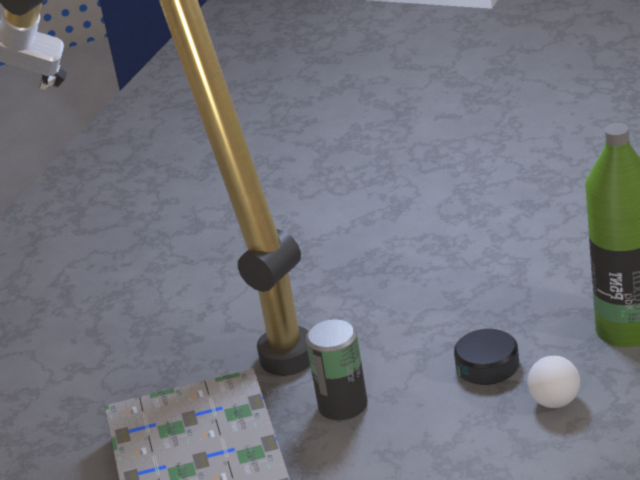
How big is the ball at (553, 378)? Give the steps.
True span ≈ 6.4 cm
Opposite edges: (553, 356), (553, 407)
Apparent span = 407 - 356 = 51 px
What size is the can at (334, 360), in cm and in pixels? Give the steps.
True span ≈ 13.3 cm
Opposite edges: (328, 320), (344, 420)
Apparent span = sqrt((344 - 328)^2 + (420 - 320)^2) = 101 px
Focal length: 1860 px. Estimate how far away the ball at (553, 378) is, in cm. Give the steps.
Depth = focal length * true span / apparent span = 1860 * 6.4 / 51 = 233.4 cm
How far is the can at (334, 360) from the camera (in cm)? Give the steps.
Depth = focal length * true span / apparent span = 1860 * 13.3 / 101 = 244.9 cm
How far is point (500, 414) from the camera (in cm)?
238.6
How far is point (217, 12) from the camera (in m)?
3.48
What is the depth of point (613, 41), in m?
3.17
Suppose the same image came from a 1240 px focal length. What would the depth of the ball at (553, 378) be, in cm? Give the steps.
Depth = focal length * true span / apparent span = 1240 * 6.4 / 51 = 155.6 cm
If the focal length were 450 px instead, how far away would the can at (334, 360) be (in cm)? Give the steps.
Depth = focal length * true span / apparent span = 450 * 13.3 / 101 = 59.3 cm
